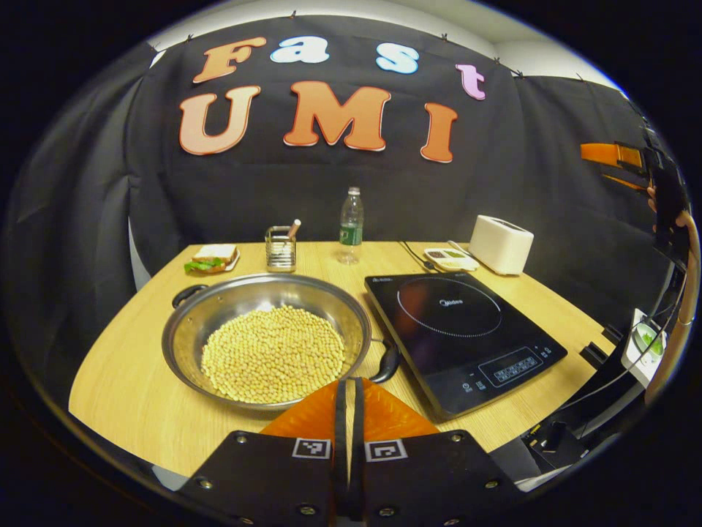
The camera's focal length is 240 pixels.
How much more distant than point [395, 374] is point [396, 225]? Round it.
roughly 65 centimetres
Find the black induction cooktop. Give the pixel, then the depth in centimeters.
[465, 329], 33 centimetres
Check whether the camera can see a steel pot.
yep
